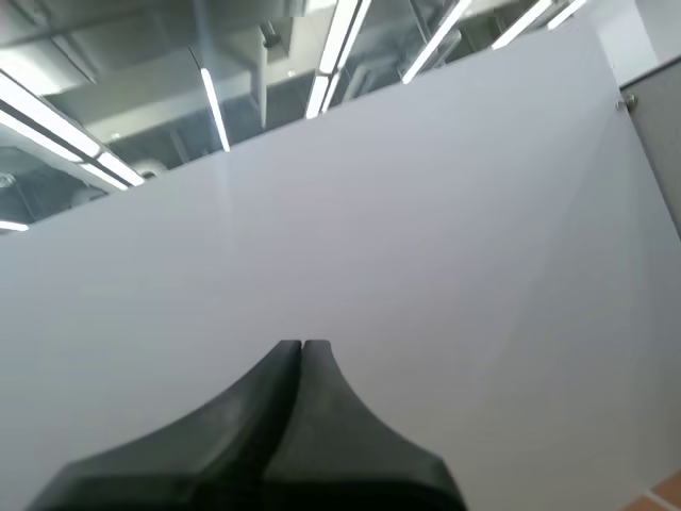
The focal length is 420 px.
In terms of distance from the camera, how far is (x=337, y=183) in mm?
606

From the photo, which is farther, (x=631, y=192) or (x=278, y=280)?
(x=631, y=192)

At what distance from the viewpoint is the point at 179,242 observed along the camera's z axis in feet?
1.842

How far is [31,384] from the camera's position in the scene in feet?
1.698

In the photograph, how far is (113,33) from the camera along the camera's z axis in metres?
2.227

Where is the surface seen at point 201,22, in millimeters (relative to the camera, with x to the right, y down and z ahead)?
(-856, -1347, 2446)

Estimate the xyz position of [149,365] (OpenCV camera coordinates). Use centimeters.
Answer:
(-25.9, 15.4, 54.6)

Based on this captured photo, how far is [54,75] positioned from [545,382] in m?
2.811

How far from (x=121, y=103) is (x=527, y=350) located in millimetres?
3049

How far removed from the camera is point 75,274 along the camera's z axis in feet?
1.755

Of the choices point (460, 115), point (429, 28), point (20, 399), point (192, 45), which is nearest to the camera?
point (20, 399)

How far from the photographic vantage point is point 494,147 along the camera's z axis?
2.150ft

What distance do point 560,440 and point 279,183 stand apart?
24.15 inches

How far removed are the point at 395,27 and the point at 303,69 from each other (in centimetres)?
83.6

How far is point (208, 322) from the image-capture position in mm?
564

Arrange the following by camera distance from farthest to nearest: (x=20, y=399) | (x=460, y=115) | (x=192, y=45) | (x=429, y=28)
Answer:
(x=429, y=28) > (x=192, y=45) > (x=460, y=115) > (x=20, y=399)

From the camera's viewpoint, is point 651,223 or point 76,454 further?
point 651,223

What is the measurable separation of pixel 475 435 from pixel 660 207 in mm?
509

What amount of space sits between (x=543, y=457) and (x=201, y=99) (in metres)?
3.232

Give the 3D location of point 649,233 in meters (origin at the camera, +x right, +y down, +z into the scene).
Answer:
(0.524, -0.027, 0.709)

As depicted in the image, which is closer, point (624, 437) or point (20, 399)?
point (20, 399)

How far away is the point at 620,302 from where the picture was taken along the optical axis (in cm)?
69.7

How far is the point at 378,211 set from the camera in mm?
615
